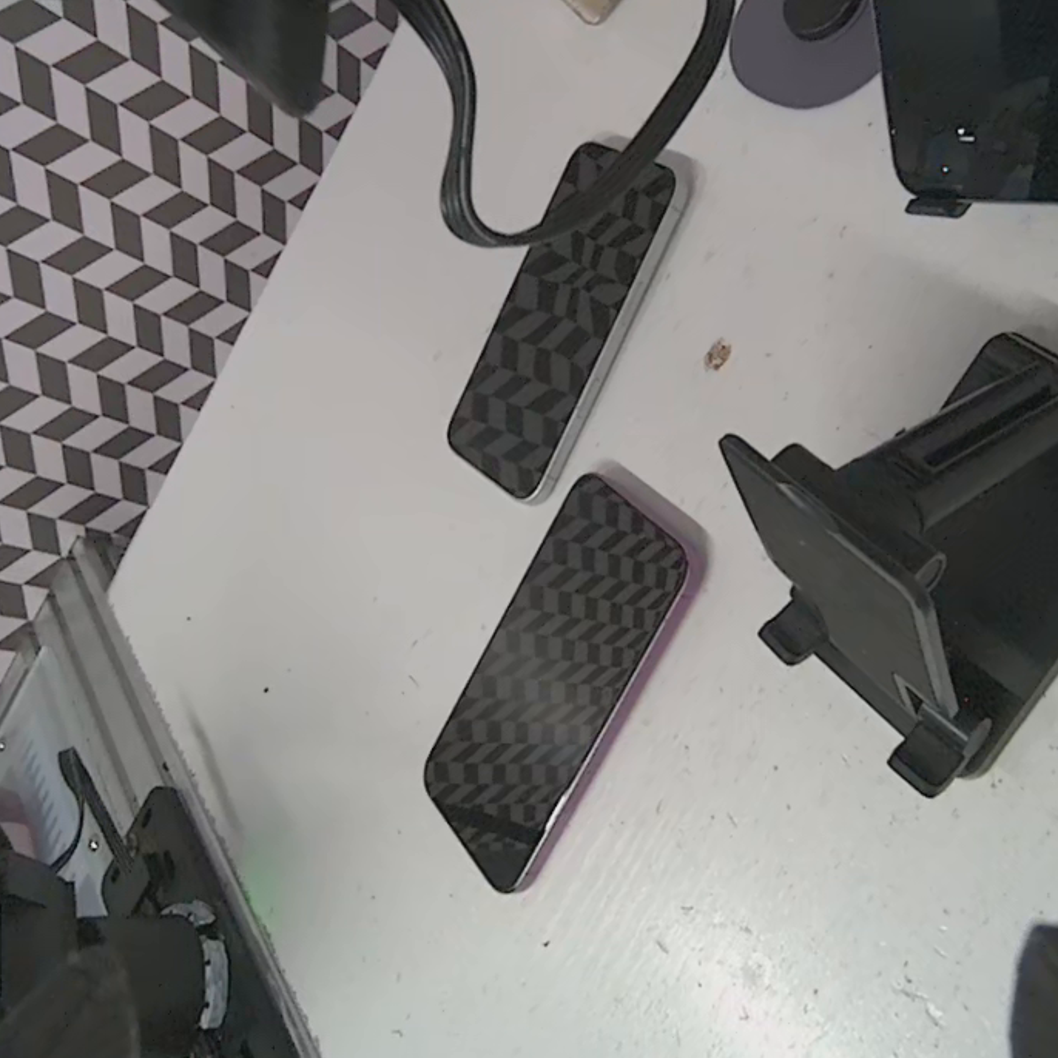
to bring the black stand seen at (x=1001, y=469) to the dark phone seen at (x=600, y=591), closer to camera or farther from camera?
Answer:
farther
If the robot picked up the dark phone, which horizontal direction would it need to carry it to reach the black stand seen at (x=1001, y=469)?
Answer:
right
